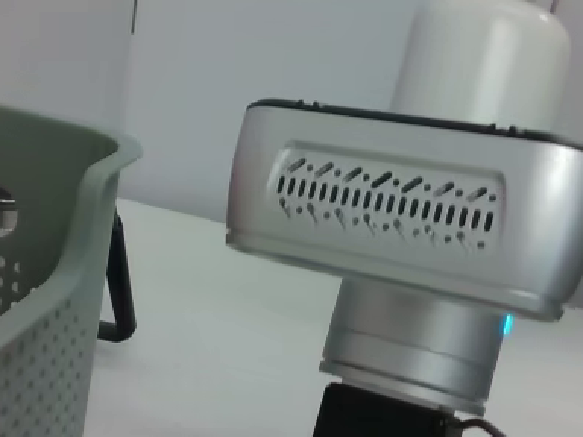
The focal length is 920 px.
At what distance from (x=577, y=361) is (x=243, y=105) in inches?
15.63

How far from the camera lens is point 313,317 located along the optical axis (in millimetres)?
722

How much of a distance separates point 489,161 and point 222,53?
65.9cm

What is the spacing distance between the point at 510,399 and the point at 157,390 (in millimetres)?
247

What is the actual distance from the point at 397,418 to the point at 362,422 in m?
0.012

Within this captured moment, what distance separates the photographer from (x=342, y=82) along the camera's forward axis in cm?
90.2

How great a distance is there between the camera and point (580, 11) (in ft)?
2.809

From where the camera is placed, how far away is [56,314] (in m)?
0.333

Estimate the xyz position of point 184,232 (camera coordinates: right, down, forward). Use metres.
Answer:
(-0.100, 0.014, 0.864)

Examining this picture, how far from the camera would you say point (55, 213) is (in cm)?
41.7

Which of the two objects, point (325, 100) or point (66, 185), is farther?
point (325, 100)

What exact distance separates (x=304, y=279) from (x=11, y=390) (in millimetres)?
503

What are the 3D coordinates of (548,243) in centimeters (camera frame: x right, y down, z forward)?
(7.5, 0.7, 27.9)

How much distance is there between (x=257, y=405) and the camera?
57.5cm

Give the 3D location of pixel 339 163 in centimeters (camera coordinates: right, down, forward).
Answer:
(1.5, -1.8, 30.2)

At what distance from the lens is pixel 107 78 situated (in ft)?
2.946

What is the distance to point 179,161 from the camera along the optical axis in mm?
947

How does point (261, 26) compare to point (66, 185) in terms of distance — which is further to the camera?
point (261, 26)

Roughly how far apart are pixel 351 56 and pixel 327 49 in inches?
0.96

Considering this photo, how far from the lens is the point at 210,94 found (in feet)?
3.036

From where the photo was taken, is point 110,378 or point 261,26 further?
point 261,26

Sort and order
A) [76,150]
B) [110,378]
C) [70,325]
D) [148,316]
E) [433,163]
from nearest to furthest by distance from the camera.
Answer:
1. [433,163]
2. [70,325]
3. [76,150]
4. [110,378]
5. [148,316]

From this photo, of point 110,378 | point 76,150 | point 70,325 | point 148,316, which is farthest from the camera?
point 148,316
